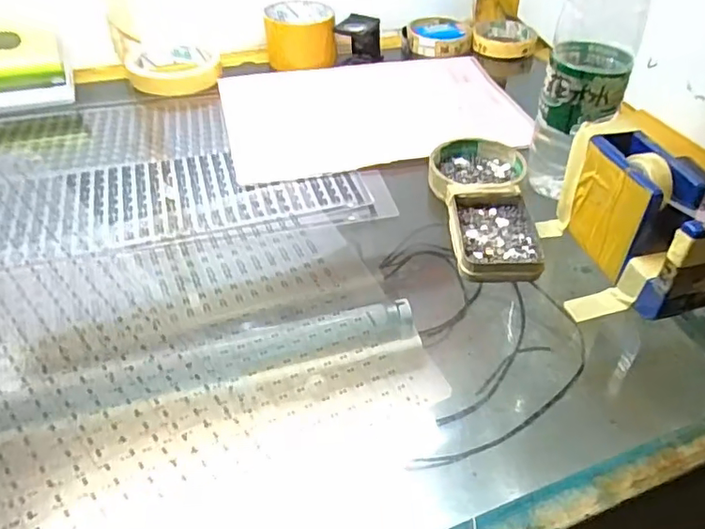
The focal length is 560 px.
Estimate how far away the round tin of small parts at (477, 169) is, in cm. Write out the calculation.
Endpoints: (427, 180), (524, 158)
Actual size ≈ 8.6 cm
Apparent size = √((524 - 427)² + (180 - 158)²) = 99 px
Depth = focal length × actual size / apparent size = 560 × 8.6 / 99 = 48.6 cm
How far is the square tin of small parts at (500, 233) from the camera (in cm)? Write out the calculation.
Endpoints: (449, 233), (537, 234)
Actual size ≈ 6.7 cm
Apparent size = √((537 - 449)² + (234 - 233)²) = 88 px
Depth = focal length × actual size / apparent size = 560 × 6.7 / 88 = 42.6 cm
